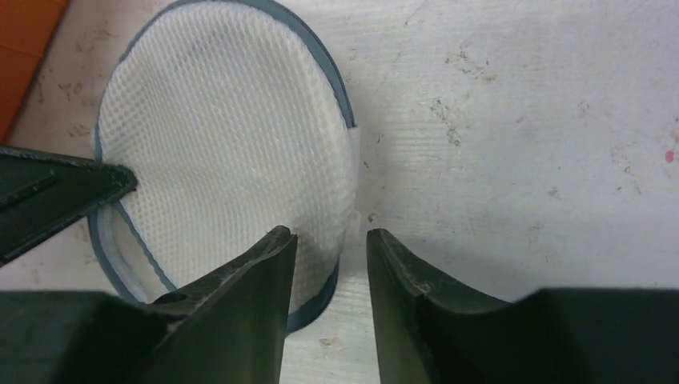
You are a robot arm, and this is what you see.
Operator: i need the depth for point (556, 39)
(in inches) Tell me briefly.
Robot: The camera sees point (556, 39) at a depth of 7.1 in.
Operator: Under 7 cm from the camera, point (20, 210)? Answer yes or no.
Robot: No
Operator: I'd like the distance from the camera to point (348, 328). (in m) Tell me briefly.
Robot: The depth of point (348, 328) is 0.208 m.
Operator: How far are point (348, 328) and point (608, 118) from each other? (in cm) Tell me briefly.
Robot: From point (348, 328) to point (608, 118) it is 17.9 cm.
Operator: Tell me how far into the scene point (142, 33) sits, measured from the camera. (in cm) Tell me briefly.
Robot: The distance from the camera to point (142, 33) is 16.9 cm.
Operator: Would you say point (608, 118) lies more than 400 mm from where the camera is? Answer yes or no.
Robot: No
